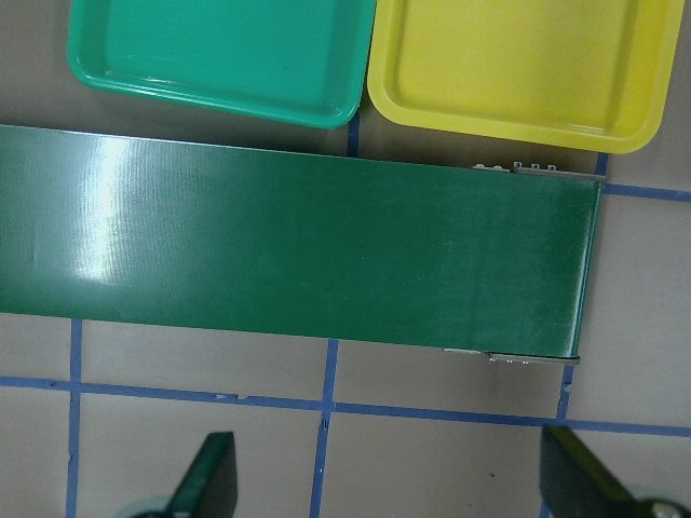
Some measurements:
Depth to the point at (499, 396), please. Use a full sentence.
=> In this image, the depth of the point at (499, 396) is roughly 50.8 centimeters.
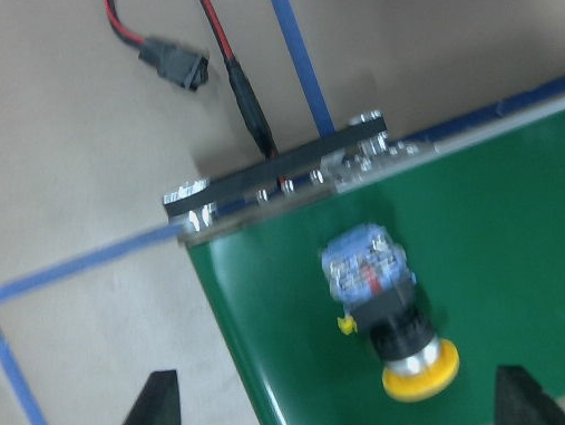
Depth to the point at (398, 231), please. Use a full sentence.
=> In this image, the depth of the point at (398, 231) is roughly 25.5 centimeters.
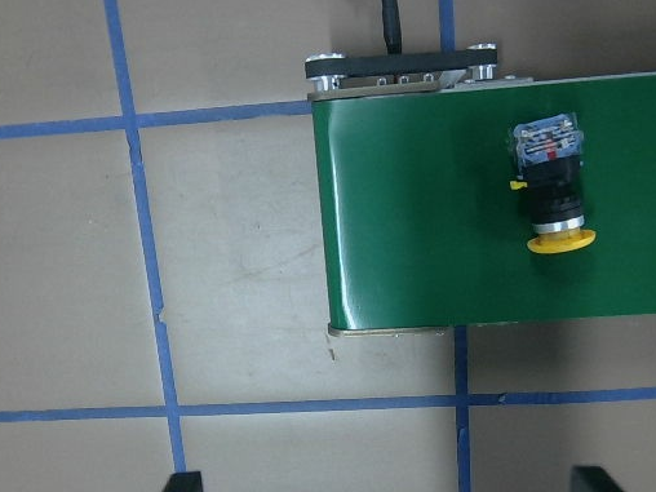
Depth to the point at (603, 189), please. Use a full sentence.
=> In this image, the depth of the point at (603, 189) is roughly 36.9 centimeters.
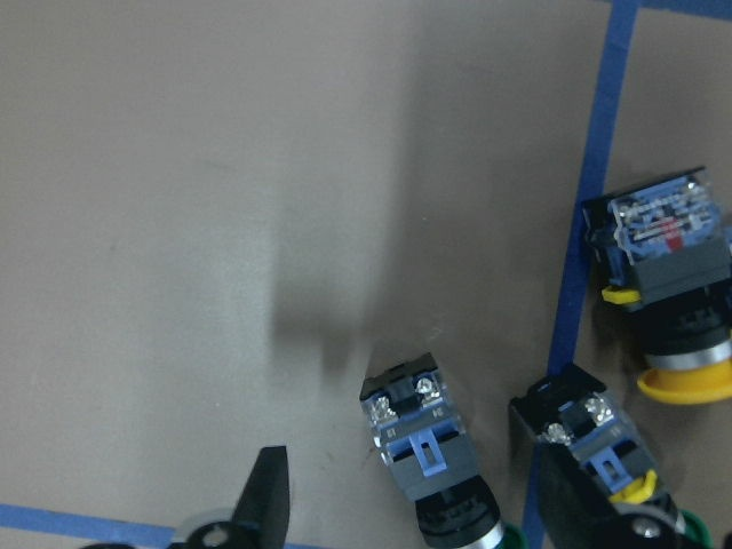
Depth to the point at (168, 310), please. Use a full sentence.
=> In this image, the depth of the point at (168, 310) is roughly 21.0 centimeters.
